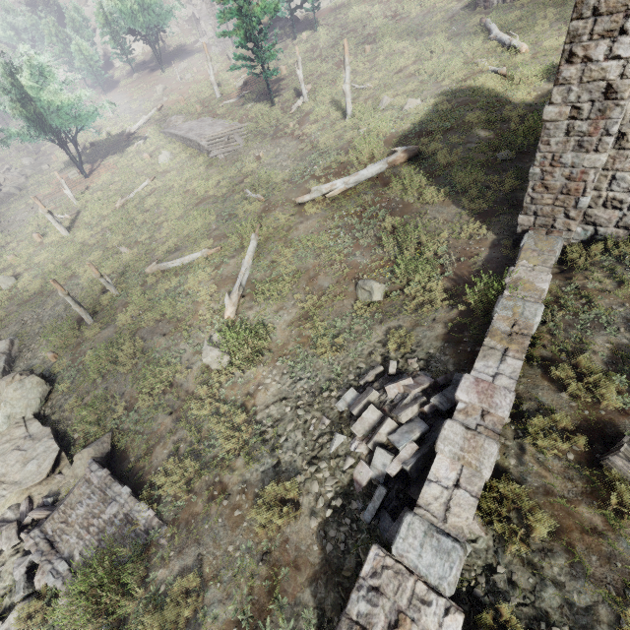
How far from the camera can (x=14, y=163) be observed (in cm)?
4356

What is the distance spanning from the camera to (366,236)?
37.6 ft

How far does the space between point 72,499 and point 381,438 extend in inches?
317

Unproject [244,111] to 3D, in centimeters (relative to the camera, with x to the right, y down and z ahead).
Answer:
(-622, -1797, 2784)

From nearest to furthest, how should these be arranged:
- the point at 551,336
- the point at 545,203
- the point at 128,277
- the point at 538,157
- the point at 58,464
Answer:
the point at 551,336
the point at 538,157
the point at 545,203
the point at 58,464
the point at 128,277

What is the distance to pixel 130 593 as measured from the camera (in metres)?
6.29

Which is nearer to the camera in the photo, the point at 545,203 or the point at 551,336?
the point at 551,336

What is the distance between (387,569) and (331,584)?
151 cm

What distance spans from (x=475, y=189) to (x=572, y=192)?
3.85 metres

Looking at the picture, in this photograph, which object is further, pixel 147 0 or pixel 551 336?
pixel 147 0

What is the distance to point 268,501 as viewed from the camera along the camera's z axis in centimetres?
649

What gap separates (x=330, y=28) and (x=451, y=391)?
136ft

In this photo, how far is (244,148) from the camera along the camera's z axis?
23.0 m

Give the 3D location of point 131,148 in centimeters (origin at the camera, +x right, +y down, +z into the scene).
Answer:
(-1912, -1738, 3281)

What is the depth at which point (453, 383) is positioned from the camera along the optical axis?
683cm

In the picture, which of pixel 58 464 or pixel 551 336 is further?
pixel 58 464

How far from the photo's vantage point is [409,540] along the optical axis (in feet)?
15.0

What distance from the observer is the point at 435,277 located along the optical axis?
30.3 feet

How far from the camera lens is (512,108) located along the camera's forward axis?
1351cm

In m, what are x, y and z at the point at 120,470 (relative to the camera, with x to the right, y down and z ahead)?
(-5.42, 4.33, 8.79)

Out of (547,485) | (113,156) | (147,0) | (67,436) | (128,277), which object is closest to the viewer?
(547,485)

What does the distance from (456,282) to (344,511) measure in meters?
6.72

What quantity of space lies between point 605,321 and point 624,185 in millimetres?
3264
